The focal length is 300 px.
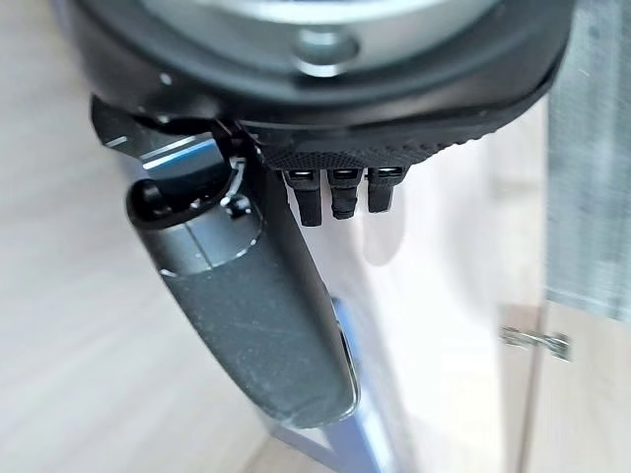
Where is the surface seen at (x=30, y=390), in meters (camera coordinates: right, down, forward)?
(-0.232, 0.119, 0.244)

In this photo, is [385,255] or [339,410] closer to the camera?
[339,410]

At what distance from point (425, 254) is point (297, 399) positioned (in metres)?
0.102

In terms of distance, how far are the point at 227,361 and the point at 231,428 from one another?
39.6 centimetres

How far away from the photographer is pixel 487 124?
0.205 ft

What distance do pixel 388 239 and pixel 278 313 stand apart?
10.2 cm

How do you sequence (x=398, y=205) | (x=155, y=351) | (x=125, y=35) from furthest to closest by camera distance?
(x=155, y=351), (x=398, y=205), (x=125, y=35)

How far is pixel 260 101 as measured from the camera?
0.052 m

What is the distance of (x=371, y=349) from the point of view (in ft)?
0.688

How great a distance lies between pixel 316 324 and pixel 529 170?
13.3 cm

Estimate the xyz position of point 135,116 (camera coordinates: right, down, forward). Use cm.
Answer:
(-3.4, -2.5, 5.8)

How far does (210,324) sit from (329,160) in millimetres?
53

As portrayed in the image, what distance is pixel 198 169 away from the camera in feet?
0.213

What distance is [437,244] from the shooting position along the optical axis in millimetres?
158

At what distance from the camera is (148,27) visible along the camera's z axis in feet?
0.141

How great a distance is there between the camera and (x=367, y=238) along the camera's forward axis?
0.173m

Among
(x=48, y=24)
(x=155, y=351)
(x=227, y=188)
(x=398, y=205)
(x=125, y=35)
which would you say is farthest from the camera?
(x=155, y=351)

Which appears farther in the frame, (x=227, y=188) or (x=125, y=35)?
(x=227, y=188)

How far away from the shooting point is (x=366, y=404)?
0.229 meters

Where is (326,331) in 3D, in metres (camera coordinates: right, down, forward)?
(0.004, 0.027, 0.095)

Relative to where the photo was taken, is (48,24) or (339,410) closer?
(339,410)

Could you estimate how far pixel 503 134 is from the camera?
0.141 m

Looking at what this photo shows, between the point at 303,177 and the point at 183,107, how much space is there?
59 mm
